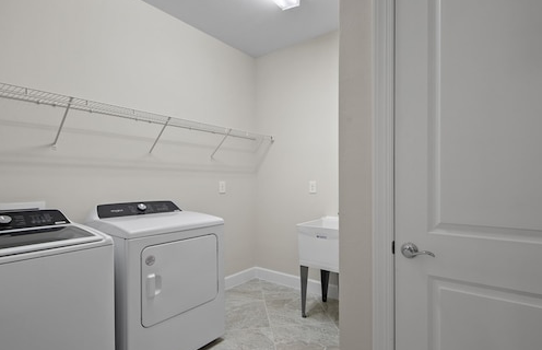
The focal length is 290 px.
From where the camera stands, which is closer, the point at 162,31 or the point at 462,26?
the point at 462,26

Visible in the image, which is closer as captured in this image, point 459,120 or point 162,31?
point 459,120

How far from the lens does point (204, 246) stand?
1959mm

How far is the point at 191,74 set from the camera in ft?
9.13

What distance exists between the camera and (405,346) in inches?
47.3

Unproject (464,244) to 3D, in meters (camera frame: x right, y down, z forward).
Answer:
(0.74, 0.27, 1.09)

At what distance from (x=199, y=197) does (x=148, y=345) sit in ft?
4.59

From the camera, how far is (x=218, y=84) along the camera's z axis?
119 inches

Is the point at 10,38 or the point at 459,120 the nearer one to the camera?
the point at 459,120

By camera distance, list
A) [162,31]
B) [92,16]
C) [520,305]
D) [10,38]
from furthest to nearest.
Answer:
[162,31] > [92,16] > [10,38] > [520,305]

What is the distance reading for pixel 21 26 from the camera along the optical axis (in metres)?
1.80

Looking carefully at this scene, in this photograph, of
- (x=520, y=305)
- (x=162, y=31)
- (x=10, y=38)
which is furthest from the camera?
(x=162, y=31)

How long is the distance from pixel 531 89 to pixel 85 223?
2415mm

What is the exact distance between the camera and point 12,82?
177cm

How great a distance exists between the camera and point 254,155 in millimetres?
3411

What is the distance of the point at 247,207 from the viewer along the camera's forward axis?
3.32 meters

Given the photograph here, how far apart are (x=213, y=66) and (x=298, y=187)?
58.7 inches

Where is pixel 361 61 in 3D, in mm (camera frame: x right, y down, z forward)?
(408, -507, 1336)

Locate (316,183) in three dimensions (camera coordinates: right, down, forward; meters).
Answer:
(0.46, 0.09, 2.94)

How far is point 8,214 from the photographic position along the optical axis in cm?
154

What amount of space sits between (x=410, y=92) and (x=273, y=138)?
7.03 feet

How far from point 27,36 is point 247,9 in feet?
5.04

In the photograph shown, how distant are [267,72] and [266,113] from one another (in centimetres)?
45
